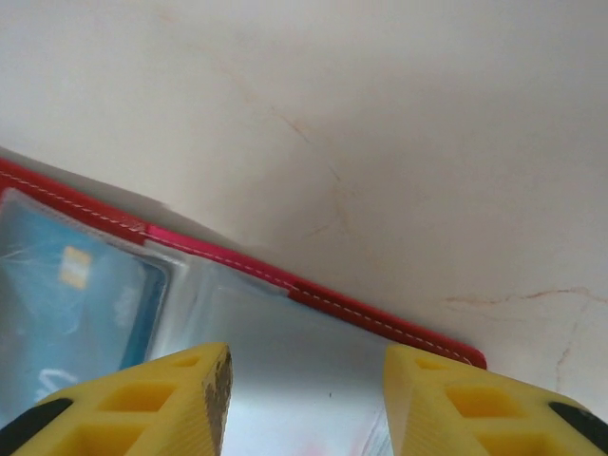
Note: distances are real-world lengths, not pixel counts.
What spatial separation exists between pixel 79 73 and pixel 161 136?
0.092 feet

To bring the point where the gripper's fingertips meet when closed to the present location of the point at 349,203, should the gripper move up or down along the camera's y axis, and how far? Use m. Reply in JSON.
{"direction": "up", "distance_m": 0.040}

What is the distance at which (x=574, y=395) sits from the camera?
0.345 ft

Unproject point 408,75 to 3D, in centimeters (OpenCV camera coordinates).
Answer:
(2.7, -3.8, 9.3)

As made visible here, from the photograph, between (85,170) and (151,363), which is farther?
(85,170)

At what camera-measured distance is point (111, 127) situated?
0.103 m

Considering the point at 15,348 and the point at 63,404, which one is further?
the point at 15,348

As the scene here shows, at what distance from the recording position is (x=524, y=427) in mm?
58

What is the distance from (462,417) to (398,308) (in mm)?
46

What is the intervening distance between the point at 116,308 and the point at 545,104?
124mm

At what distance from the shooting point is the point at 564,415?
0.199 feet

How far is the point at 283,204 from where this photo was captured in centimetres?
10.3

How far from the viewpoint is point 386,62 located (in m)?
0.093

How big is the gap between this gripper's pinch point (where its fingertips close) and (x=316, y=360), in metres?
0.015

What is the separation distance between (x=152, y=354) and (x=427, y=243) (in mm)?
83

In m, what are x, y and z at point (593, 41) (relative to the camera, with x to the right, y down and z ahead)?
(0.069, -0.044, 0.088)

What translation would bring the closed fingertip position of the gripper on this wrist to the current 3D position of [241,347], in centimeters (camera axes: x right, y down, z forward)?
(-1.9, 0.1, 1.4)

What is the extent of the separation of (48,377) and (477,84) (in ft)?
0.468

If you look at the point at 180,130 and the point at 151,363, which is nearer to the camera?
the point at 151,363

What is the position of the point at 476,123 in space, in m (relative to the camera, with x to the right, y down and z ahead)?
(0.044, -0.026, 0.094)

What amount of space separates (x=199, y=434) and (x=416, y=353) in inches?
1.91

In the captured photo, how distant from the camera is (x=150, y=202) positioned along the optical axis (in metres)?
0.106

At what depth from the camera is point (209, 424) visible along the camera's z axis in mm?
78

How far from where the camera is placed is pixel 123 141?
0.340 feet

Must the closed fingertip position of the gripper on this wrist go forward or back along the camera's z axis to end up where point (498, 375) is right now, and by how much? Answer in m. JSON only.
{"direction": "back", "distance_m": 0.020}
